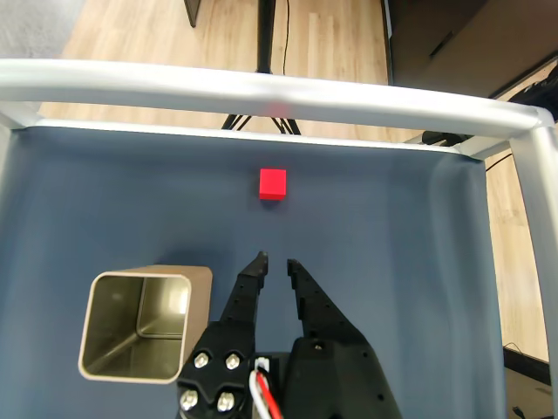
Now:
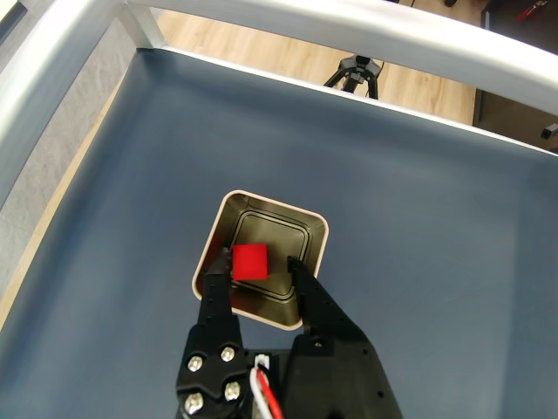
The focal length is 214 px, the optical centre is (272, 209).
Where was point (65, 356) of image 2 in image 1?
out of view
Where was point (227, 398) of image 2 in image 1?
on the gripper
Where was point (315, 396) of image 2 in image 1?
on the gripper
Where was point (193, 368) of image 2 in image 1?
on the gripper
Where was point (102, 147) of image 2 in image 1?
out of view
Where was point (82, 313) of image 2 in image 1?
out of view
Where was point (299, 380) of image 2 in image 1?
on the gripper
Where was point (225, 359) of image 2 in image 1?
on the gripper
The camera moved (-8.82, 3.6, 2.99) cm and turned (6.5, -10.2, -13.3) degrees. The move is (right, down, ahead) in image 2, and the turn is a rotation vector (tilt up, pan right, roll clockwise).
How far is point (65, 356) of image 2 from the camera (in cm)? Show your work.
Match in image 1: out of view, so can't triangulate
Depth ≈ 17.3 cm
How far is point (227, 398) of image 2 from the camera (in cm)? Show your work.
Match in image 1: it moves with the camera, so can't triangulate
Depth ≈ 6.8 cm
